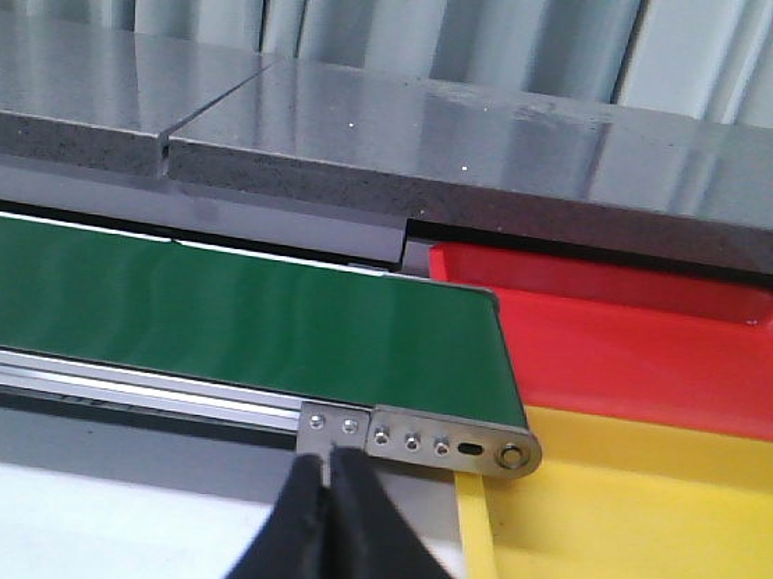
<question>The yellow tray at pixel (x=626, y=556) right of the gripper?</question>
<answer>yes</answer>
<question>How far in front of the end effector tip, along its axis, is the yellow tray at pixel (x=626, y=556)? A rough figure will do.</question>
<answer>19 cm</answer>
